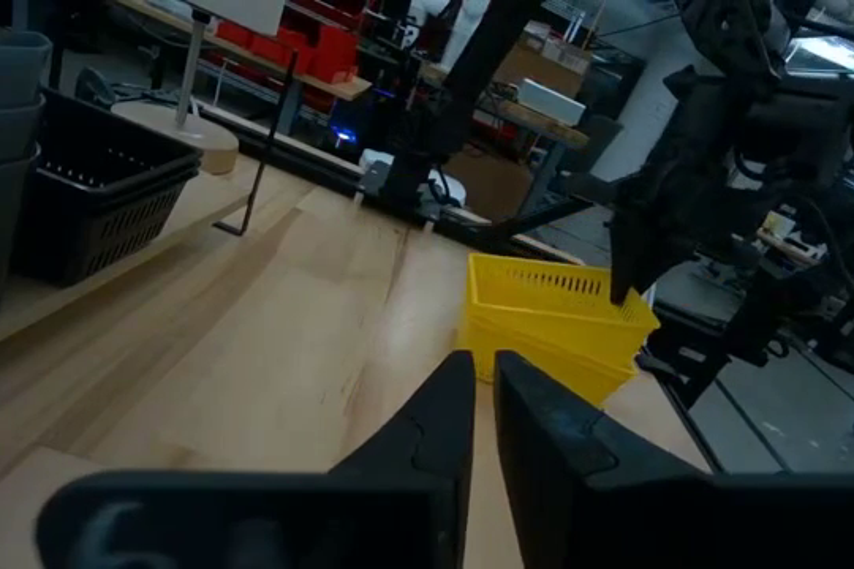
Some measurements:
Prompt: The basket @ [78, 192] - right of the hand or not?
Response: Nope.

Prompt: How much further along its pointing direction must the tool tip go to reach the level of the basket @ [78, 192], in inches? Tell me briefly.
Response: The gripper's remaining advance to be level with the basket @ [78, 192] is 5.6 inches.

